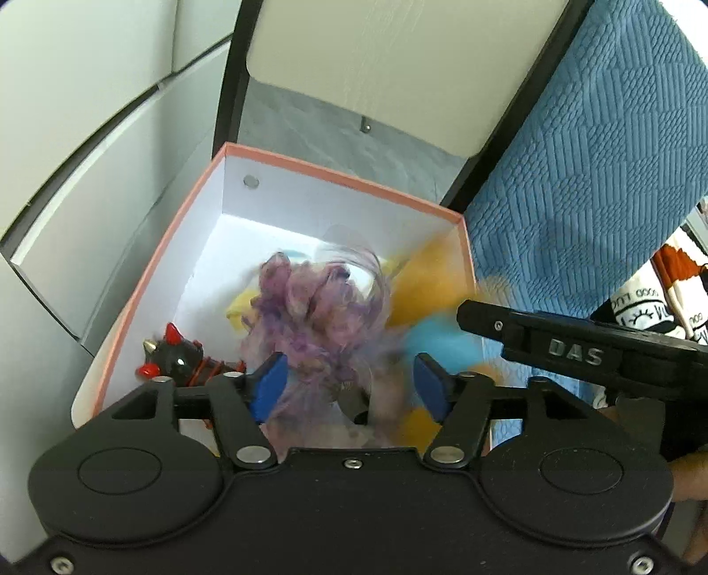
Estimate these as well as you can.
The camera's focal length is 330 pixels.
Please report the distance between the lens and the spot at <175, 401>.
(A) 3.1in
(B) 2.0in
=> A
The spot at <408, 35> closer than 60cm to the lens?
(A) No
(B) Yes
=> B
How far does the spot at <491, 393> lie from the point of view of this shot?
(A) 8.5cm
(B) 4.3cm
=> A
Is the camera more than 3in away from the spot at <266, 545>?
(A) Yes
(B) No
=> B
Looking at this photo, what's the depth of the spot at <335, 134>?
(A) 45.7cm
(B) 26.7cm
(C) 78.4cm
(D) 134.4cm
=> D
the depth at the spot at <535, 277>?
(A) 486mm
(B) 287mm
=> A
